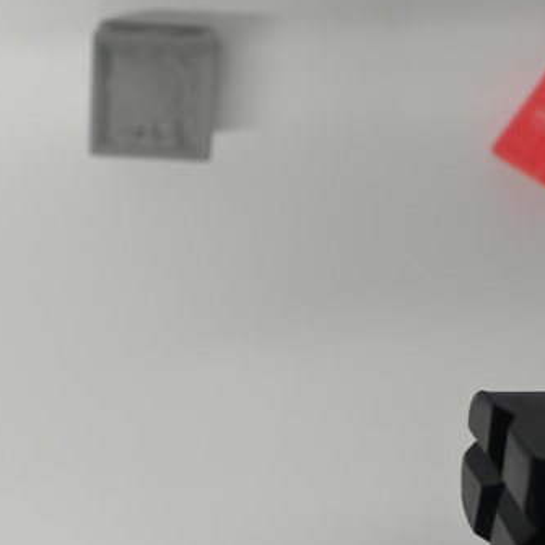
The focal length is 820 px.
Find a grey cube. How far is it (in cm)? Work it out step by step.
Pixel: (153, 67)
Edges: (93, 85), (215, 92)
Span in pixels = √((215 - 93)² + (92 - 85)²) = 122 px
True span ≈ 5.3 cm
Distance from the camera = focal length · true span / span in pixels = 820 · 5.3 / 122 = 35.6 cm
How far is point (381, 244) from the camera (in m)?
0.431
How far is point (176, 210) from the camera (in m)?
0.426
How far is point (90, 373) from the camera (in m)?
0.454
